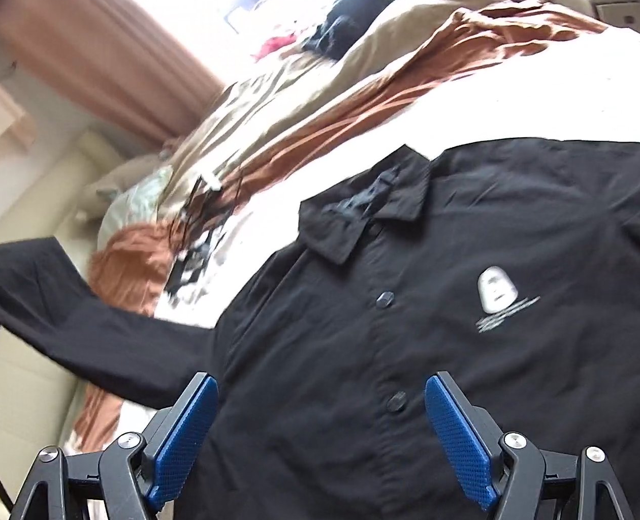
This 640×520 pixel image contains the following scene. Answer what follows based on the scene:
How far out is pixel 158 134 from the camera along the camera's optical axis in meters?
1.29

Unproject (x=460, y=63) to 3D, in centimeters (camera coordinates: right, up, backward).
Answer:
(27.5, 39.9, -49.1)

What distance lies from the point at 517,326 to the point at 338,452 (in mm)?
155

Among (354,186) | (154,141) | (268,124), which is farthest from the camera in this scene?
(154,141)

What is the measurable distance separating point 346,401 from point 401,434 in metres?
0.05

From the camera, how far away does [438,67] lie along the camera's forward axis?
1.688 ft

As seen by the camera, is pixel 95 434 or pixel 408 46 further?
pixel 408 46

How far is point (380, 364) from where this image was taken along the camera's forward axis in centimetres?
22.5

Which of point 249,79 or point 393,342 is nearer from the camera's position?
point 393,342

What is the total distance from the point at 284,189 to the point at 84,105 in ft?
4.60

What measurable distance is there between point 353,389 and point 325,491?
0.268 feet

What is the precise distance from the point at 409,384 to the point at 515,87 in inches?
17.87

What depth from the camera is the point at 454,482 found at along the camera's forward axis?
0.444 ft

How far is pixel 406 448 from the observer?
0.558ft

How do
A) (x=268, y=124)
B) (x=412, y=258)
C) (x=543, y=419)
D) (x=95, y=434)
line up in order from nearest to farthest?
(x=543, y=419)
(x=412, y=258)
(x=95, y=434)
(x=268, y=124)

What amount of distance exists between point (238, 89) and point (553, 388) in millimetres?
1326

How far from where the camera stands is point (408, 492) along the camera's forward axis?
147 millimetres

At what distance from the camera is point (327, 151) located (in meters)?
0.57

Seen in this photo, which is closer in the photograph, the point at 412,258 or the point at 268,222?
the point at 412,258

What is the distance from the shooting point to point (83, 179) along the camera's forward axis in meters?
1.14

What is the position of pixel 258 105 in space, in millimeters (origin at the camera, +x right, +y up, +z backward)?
(-213, 544, -995)

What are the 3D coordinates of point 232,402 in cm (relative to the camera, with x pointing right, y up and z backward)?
(-8.8, -14.0, -28.1)

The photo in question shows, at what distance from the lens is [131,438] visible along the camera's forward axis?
6.4 centimetres
